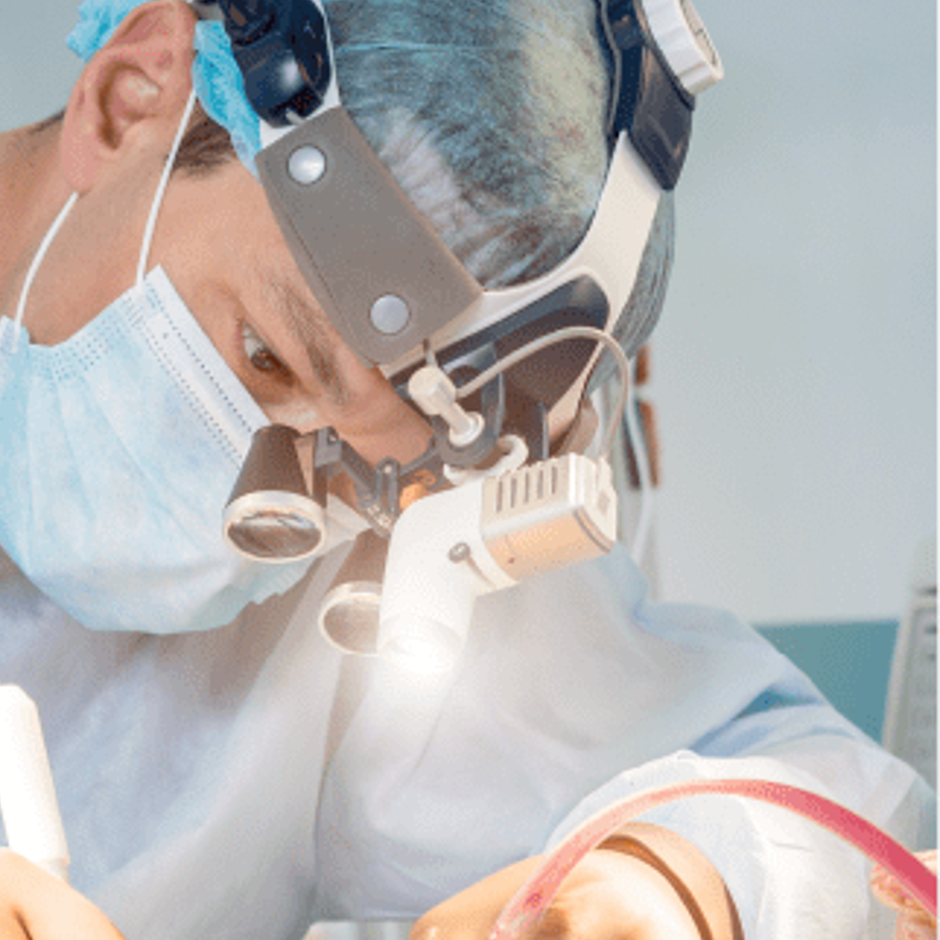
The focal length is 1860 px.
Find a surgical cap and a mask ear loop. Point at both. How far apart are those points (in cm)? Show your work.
Surgical cap: at (477, 80), depth: about 71.2 cm
Mask ear loop: at (162, 191), depth: about 76.7 cm
Gap in the image plane: about 13.1 cm
Depth gap = 76.7 - 71.2 = 5.5 cm
Straight-line distance = sqrt(gap in the image plane^2 + depth gap^2) = sqrt(13.1^2 + 5.5^2) = 14.2 cm
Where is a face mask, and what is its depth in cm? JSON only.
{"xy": [118, 459], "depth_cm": 78.7}
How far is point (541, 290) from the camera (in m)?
0.72
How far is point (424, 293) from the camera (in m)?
0.71
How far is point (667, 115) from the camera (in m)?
0.74
